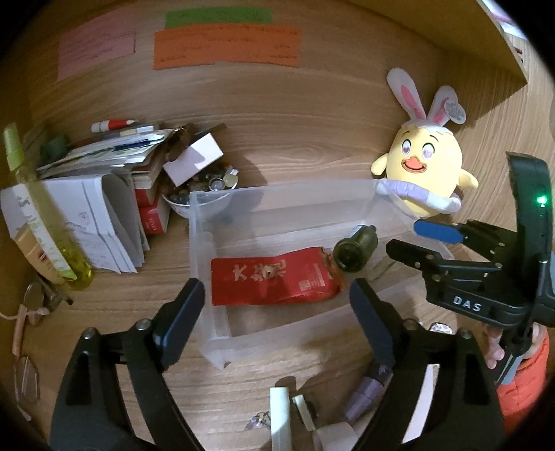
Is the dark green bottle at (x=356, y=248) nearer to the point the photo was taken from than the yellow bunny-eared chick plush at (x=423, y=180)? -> yes
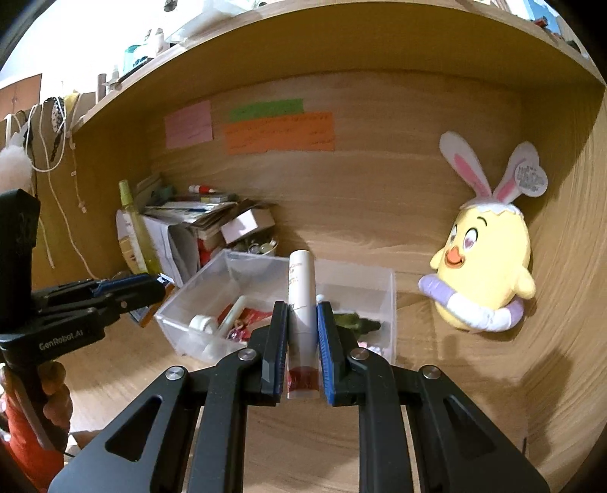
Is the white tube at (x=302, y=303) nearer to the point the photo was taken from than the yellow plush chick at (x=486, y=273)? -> yes
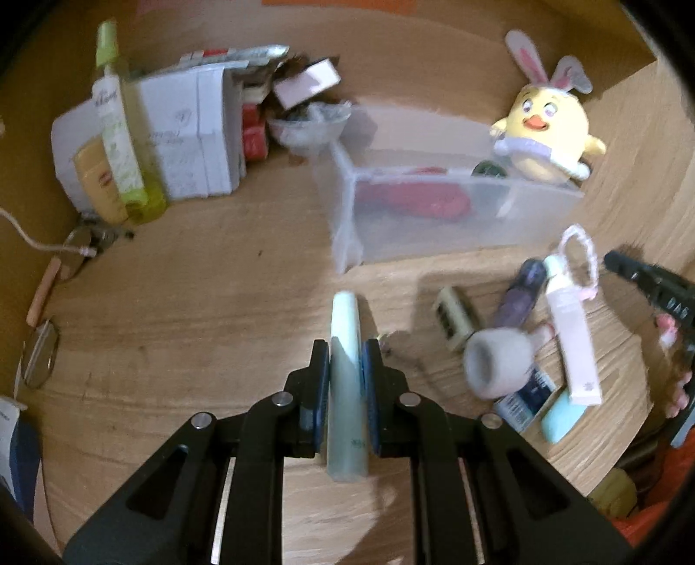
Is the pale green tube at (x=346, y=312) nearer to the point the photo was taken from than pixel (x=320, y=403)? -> no
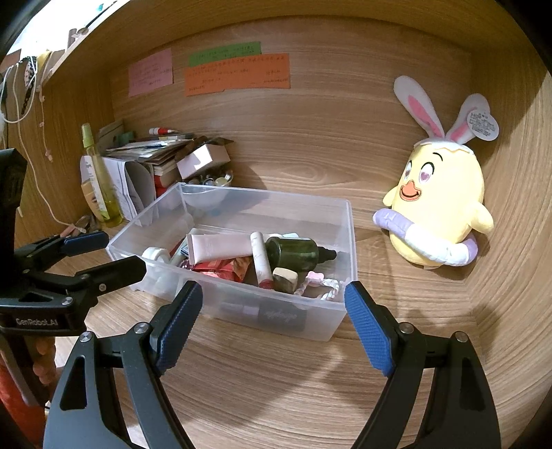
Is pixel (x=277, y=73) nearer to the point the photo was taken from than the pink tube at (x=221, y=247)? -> no
